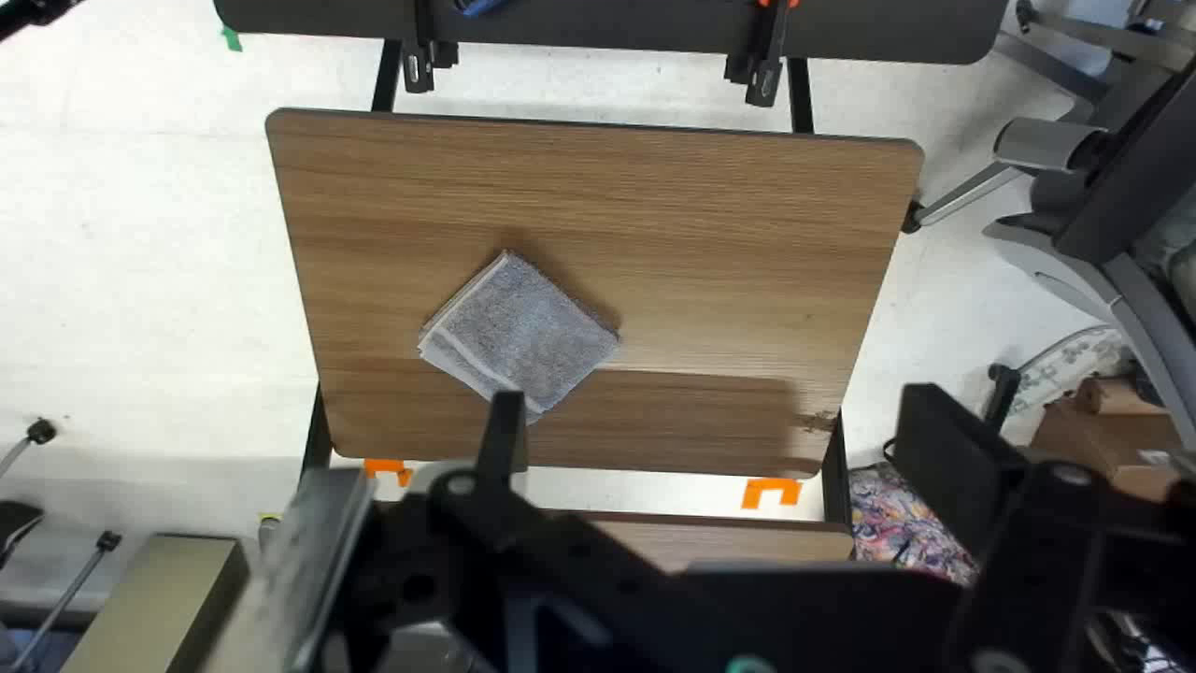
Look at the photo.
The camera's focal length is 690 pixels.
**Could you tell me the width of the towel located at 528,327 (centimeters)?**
about 16.6 cm

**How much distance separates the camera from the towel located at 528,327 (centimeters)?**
about 72.5 cm

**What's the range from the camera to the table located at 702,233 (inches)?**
about 27.3 in

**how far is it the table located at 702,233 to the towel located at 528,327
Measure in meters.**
about 0.205 m

